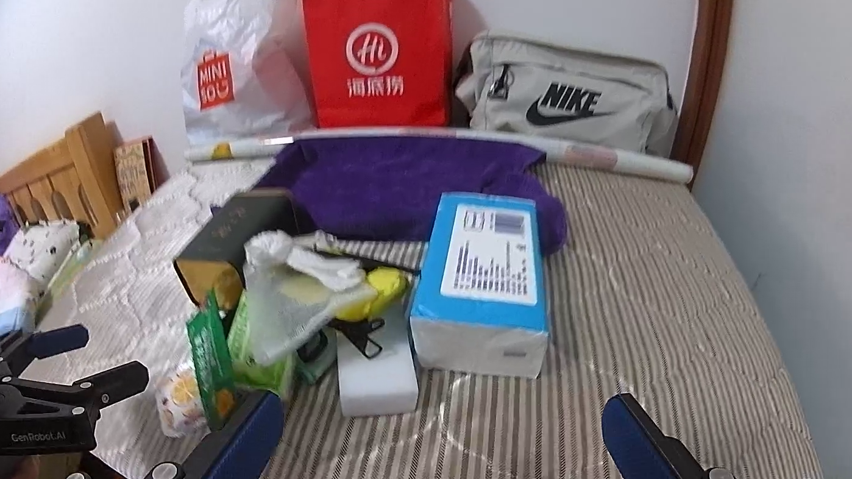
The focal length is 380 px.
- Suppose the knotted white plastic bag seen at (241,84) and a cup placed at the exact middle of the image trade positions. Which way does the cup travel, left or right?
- Left.
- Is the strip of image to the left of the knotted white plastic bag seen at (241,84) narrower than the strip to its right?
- Yes.
